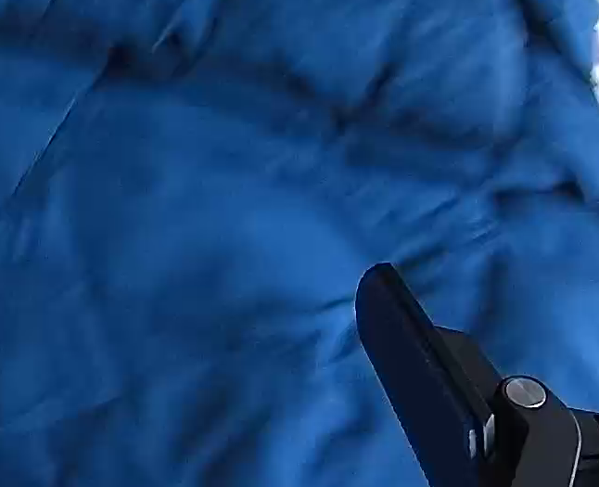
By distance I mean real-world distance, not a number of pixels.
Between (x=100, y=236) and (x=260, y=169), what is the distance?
4.7 centimetres

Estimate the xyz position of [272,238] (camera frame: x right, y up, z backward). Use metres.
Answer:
(-0.007, 0.001, -0.146)

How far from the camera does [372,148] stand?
16.7 cm

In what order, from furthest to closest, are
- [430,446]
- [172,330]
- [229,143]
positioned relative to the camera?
[229,143] > [172,330] > [430,446]

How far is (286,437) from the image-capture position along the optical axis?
12.6 centimetres

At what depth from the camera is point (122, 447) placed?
4.50 inches

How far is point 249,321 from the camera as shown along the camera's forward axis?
0.441 ft

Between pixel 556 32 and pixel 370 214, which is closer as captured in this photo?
pixel 370 214

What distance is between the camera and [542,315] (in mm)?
159

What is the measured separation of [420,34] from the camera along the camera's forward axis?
0.160m

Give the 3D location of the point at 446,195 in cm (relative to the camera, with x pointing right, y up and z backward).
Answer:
(4.5, 1.3, -16.9)

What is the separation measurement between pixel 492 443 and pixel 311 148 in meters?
0.105

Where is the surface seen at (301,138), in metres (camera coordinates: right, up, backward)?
(0.001, 0.030, -0.163)

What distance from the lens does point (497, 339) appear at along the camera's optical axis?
154mm

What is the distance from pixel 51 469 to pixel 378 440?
0.075m

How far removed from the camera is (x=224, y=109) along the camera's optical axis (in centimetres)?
16.0

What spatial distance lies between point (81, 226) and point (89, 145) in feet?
0.083

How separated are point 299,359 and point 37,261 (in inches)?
2.62

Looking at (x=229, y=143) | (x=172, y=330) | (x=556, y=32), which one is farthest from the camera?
(x=556, y=32)

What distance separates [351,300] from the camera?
14.6cm

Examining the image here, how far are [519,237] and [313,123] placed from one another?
74 millimetres

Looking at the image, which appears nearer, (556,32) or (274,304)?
(274,304)
